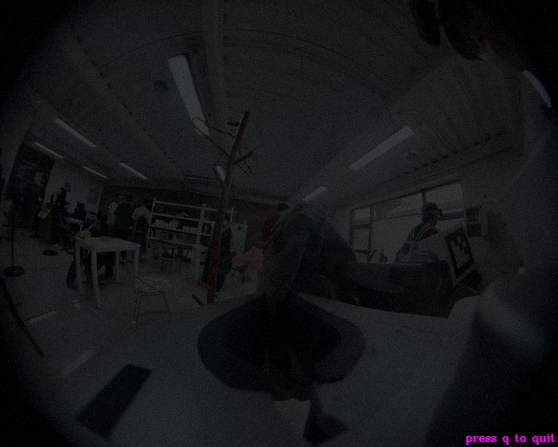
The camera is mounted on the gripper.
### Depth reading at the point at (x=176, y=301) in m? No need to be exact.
1.5 m

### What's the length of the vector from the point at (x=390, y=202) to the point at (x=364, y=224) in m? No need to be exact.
1.1 m

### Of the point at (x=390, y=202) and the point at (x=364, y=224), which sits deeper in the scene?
The point at (x=364, y=224)

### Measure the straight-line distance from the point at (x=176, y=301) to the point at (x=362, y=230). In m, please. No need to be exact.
5.0 m

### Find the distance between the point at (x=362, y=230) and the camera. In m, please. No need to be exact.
3.9 m

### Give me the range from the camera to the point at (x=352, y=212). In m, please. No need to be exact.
4.4 m

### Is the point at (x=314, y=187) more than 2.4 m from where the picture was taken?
Yes

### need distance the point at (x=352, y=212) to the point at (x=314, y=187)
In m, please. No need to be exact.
1.8 m

